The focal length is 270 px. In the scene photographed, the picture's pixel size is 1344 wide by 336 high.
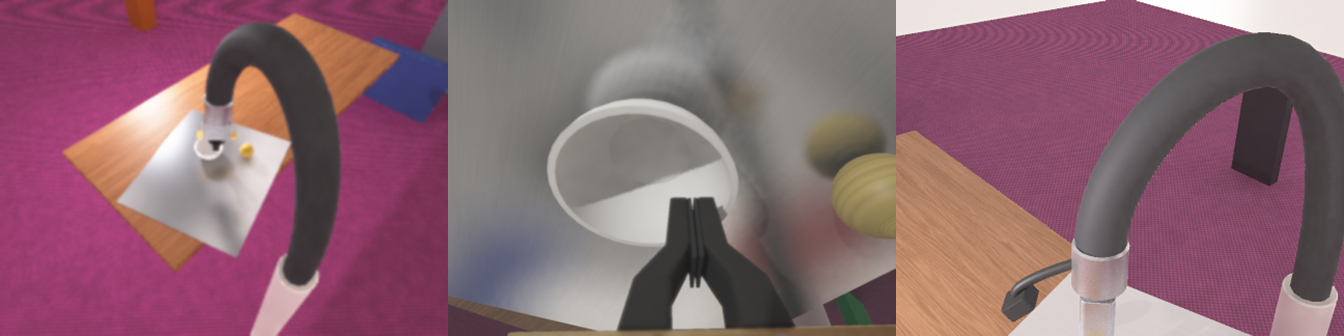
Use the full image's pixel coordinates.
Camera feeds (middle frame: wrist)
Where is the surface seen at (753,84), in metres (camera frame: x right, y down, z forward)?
(0.036, -0.036, 0.117)

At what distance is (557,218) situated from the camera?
0.590 feet

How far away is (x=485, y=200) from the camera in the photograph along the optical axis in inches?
6.77

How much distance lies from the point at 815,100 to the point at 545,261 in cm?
21.5

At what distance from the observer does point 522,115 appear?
0.13m

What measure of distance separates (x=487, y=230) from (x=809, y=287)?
25.1 centimetres

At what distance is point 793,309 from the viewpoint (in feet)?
0.81

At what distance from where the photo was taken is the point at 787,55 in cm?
10.9

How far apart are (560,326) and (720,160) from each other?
29.4 cm

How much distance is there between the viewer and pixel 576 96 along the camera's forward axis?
12.4 centimetres

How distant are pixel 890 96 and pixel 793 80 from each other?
1.74 inches

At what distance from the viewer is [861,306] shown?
6.441ft

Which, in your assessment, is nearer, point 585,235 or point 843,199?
point 843,199

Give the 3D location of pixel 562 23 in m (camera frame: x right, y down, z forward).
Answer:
(-0.042, -0.056, 0.105)

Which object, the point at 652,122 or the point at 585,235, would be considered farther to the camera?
the point at 585,235

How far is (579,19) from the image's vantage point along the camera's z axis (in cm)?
10.4

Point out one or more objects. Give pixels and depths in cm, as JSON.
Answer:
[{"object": "bowl", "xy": [638, 168], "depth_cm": 14.5}, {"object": "ball", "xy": [867, 195], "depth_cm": 11.5}]

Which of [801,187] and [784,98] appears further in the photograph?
[801,187]
